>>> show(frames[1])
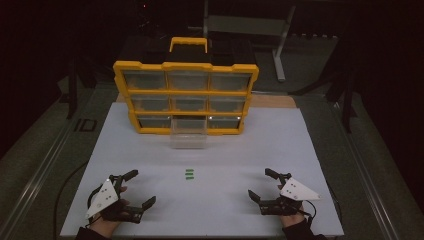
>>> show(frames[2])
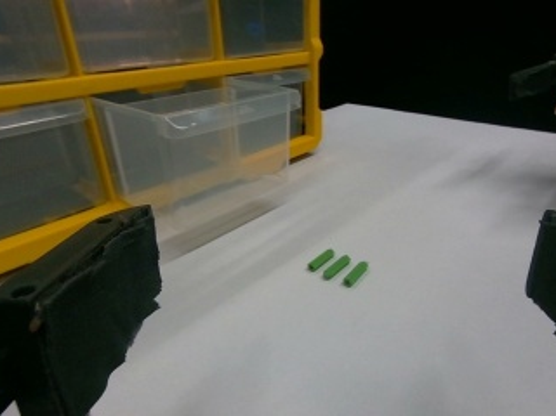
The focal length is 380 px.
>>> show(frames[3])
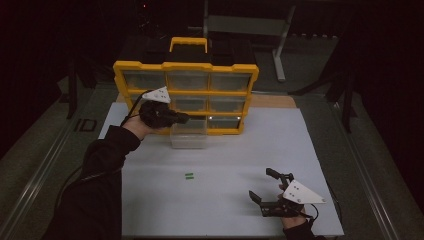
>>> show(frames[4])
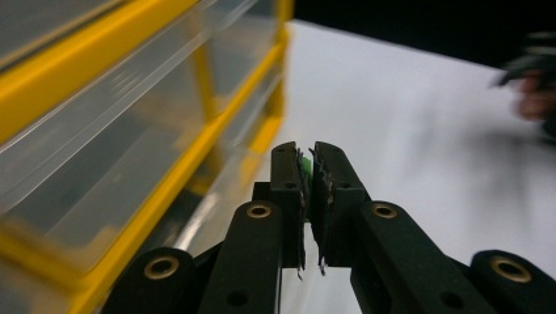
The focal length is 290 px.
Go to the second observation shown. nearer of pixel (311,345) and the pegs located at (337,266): pixel (311,345)
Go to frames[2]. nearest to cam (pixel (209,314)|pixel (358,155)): pixel (209,314)
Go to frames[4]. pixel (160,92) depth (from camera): 14.1 cm
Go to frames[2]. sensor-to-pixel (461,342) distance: 19.2 cm
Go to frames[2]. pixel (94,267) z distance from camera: 7.1 cm
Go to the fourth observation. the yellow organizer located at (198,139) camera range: 19.4 cm
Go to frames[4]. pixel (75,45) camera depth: 8.9 cm
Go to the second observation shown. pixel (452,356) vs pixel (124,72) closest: pixel (452,356)
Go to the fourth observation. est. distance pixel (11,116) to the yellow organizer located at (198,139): 11.7 cm
